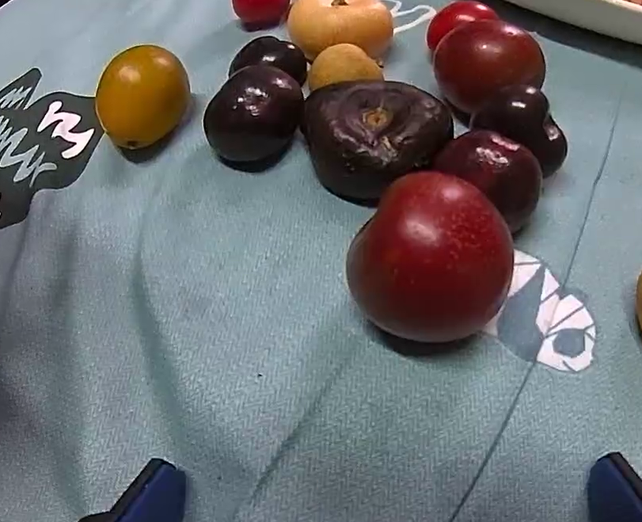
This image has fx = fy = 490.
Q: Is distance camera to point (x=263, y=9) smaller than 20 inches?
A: yes
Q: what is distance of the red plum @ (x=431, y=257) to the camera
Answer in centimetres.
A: 9.9 centimetres
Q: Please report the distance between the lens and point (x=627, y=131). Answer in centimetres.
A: 16.1 centimetres
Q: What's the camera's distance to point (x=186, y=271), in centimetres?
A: 14.1 centimetres
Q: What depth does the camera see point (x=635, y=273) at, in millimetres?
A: 127 millimetres
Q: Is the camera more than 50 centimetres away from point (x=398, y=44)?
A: no
